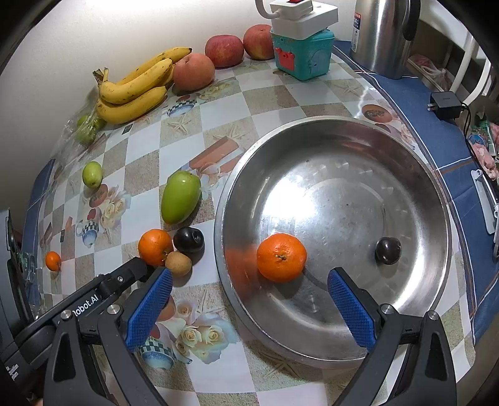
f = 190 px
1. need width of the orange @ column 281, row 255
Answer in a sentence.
That'd be about 1.5 inches.
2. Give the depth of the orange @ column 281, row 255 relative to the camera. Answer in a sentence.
That's 5.4 inches.
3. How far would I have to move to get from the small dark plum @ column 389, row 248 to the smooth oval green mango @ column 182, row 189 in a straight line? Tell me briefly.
Close to 7.8 inches.
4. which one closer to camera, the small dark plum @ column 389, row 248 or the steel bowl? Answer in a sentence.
The small dark plum is the nearer one.
